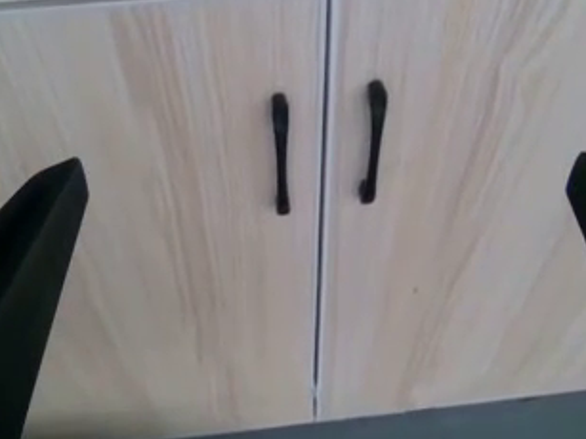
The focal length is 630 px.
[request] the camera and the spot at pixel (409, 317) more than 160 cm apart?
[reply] no
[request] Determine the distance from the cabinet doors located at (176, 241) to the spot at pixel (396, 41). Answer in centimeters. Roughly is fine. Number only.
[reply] 27
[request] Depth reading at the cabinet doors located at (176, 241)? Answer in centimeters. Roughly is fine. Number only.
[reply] 59
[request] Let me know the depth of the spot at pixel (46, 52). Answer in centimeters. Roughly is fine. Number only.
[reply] 41
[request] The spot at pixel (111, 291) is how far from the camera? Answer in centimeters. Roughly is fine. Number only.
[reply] 64
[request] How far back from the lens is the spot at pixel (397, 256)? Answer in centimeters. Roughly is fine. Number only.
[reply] 67
